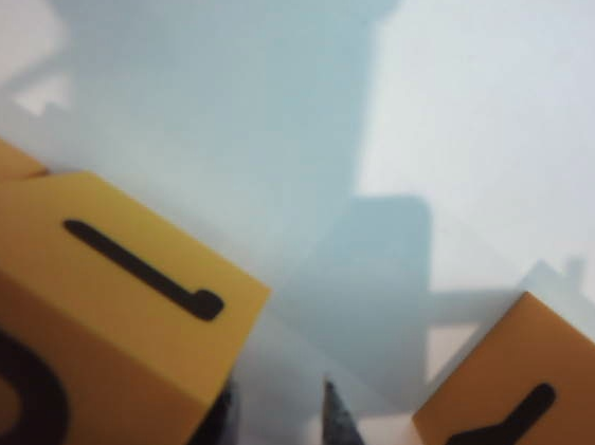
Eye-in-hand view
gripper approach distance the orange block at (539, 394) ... 1.4 cm
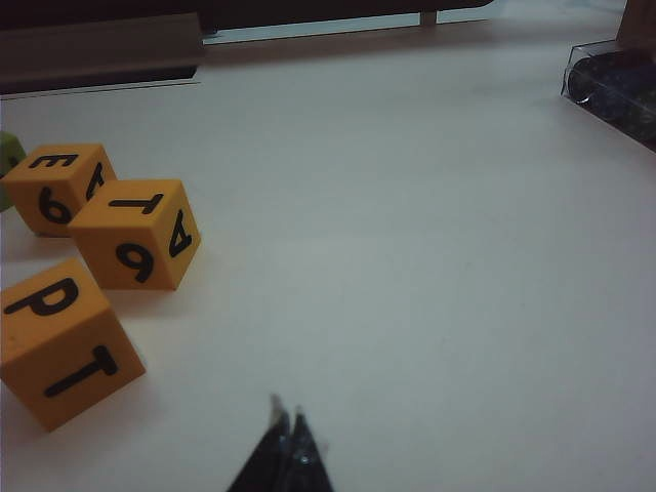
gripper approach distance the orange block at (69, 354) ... 8.9 cm
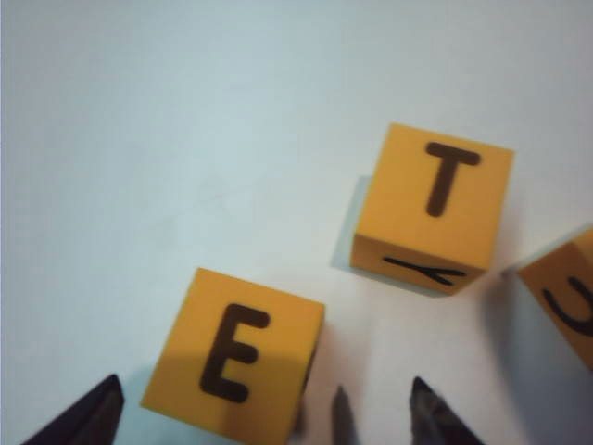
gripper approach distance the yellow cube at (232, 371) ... 3.6 cm
